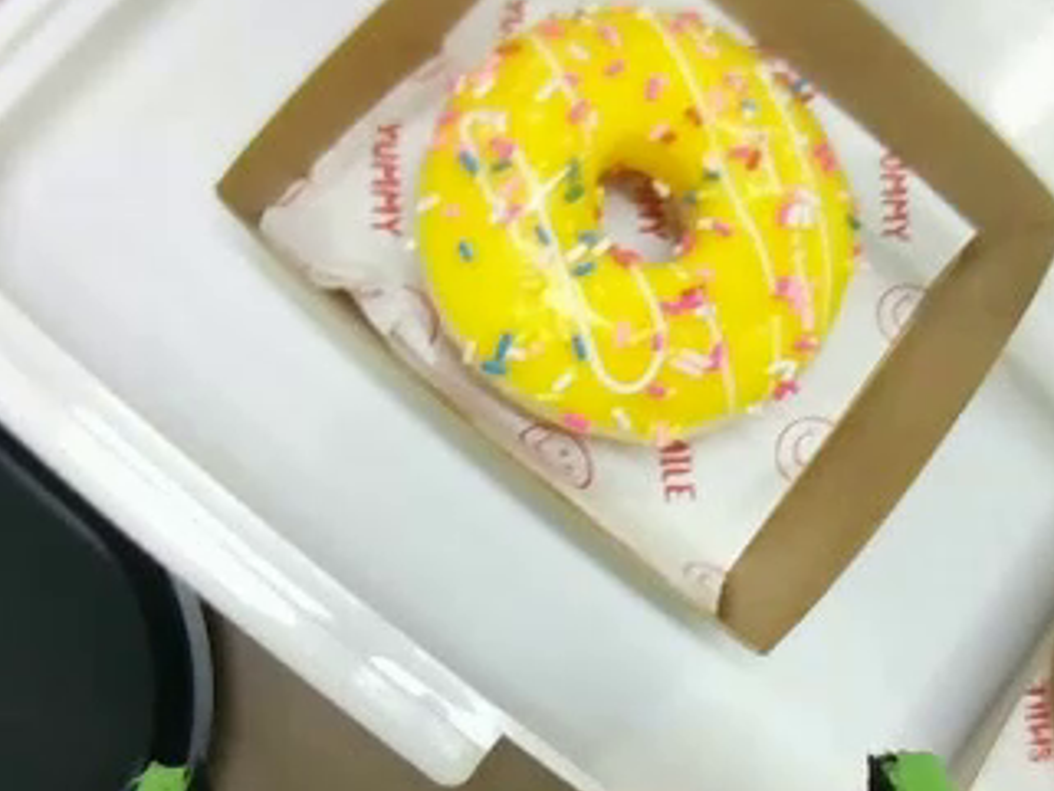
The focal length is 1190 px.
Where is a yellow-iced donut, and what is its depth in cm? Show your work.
Location: (628, 346)
Endpoints: (545, 20), (715, 418)
Size in the image = √((715 − 545)² + (418 − 20)²) = 433 px
True size ≈ 8.8 cm
Distance = focal length × true size ÷ size in the image = 1190 × 8.8 ÷ 433 = 24.2 cm
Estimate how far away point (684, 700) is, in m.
0.252
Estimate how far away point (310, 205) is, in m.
0.241
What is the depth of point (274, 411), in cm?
23.9
